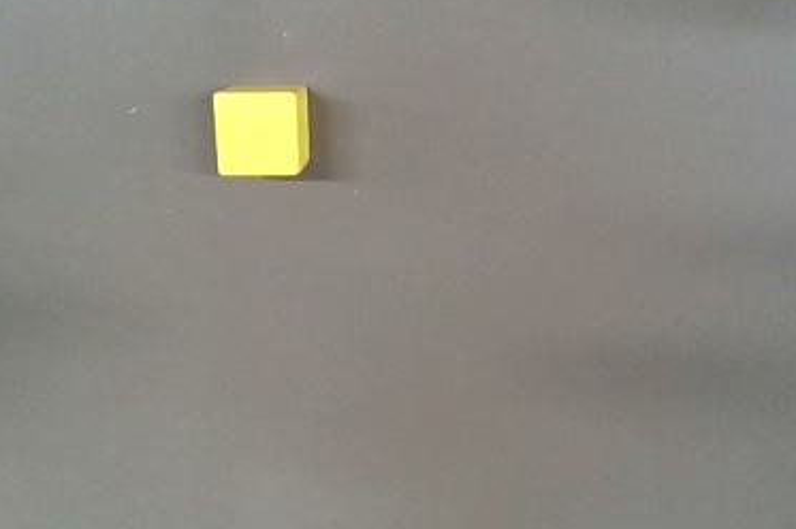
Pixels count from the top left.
1. Determine the physical width of the yellow block. Roughly is fine. Say it as you would aloud.
Two inches
